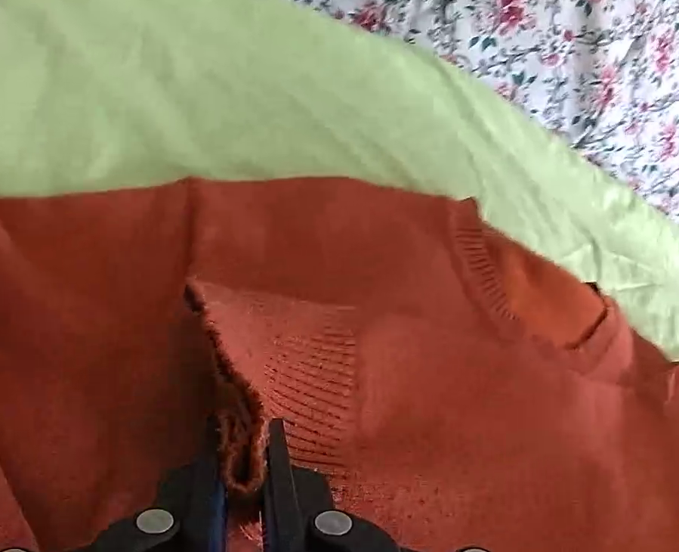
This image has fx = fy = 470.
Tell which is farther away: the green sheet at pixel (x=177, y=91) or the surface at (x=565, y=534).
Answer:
green sheet at pixel (x=177, y=91)
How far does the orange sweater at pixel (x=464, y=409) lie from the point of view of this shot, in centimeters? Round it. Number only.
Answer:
19
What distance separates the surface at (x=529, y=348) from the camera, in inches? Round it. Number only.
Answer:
10
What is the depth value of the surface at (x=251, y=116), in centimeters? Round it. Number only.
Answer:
26
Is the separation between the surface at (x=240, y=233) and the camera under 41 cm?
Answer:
yes
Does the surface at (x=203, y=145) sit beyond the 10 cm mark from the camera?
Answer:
yes
